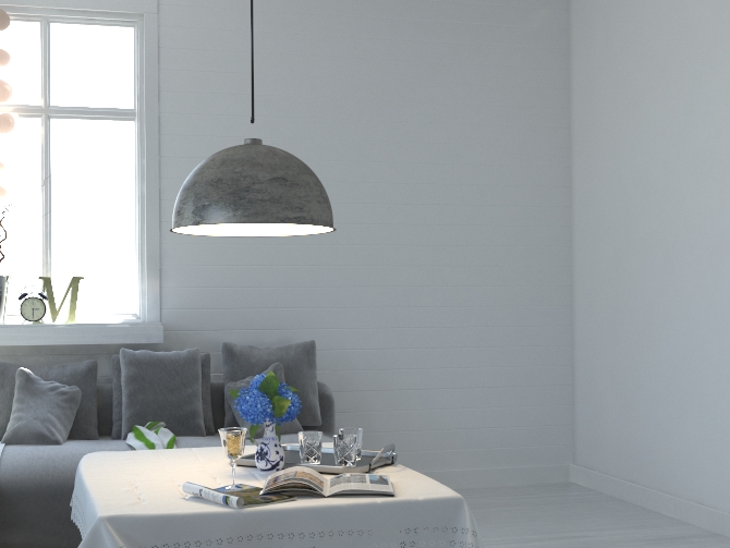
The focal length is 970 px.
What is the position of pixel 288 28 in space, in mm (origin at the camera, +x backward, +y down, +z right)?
(-6793, -1715, -540)

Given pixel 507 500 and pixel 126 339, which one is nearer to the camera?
pixel 126 339

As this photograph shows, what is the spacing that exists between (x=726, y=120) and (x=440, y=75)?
2181mm

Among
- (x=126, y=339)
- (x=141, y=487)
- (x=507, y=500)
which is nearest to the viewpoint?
(x=141, y=487)

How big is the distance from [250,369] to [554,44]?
3392 mm

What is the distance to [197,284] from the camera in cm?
655

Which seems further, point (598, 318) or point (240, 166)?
point (598, 318)

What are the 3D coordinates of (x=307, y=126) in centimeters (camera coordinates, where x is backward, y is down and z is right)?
(-681, -103, -40)

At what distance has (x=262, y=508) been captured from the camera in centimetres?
281

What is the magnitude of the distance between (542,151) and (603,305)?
125 cm

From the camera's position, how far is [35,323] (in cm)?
611

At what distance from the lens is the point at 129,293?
6487mm

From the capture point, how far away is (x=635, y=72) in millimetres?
6509

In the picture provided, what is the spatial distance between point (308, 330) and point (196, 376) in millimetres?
1078

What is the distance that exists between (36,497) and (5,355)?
61.8 inches

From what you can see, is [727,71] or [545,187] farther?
[545,187]

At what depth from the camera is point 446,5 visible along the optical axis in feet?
23.4

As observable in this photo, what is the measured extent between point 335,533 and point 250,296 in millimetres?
3904

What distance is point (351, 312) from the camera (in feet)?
22.5

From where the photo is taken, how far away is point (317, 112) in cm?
683

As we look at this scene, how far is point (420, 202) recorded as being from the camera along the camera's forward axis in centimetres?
702

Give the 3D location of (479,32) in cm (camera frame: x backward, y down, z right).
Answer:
(-720, -177, 84)

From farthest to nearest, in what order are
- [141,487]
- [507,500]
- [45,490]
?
[507,500]
[45,490]
[141,487]
